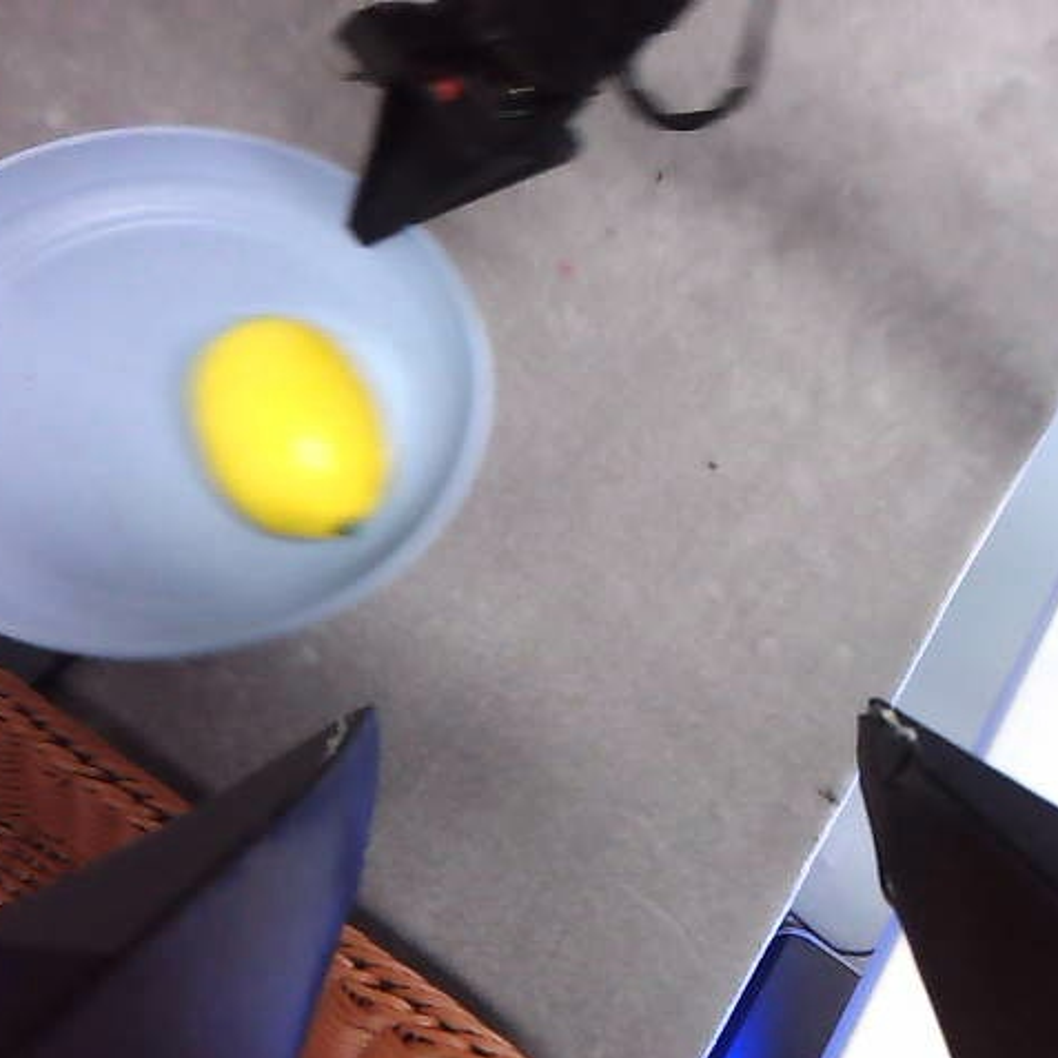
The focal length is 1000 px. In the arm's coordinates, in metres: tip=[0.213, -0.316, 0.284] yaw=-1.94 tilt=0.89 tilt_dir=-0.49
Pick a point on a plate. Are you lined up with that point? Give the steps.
Plate: at (52, 557)
Spot straight below the gripper: (521, 983)
Error right in the image ≈ -0.188 m
Error up in the image ≈ 0.146 m
Image right, in the arm's axes = (cos(yaw), sin(yaw)) = (cos(-1.94), sin(-1.94)) = (-0.361, -0.933)
Image up, in the arm's axes = (-sin(yaw), cos(yaw)) = (0.933, -0.361)
Move = error right * image right + error up * image up = -0.188 * (-0.361, -0.933) + 0.146 * (0.933, -0.361) = (0.204, 0.123) m
Goal = tip + move = (0.213, -0.316) + (0.204, 0.123) = (0.417, -0.193) m
Distance to move = sqrt(0.204^2 + 0.123^2) = 0.238 m
Lined up (within 0.02 m)? 0.238 >= 0.02, so no
